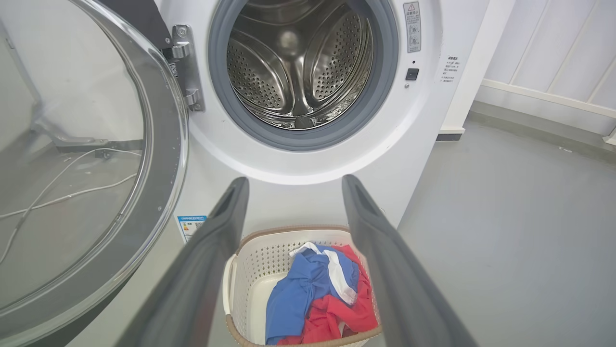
camera range to the spot at pixel (240, 52) ... 0.730 metres
the spot at pixel (288, 246) depth (from camera) ... 0.573 metres
further back: the spot at pixel (494, 16) or the spot at pixel (508, 327) ... the spot at pixel (494, 16)
camera depth of the spot at pixel (475, 170) ... 1.064 metres
farthest of the spot at pixel (389, 29) and the spot at pixel (275, 25) ... the spot at pixel (275, 25)
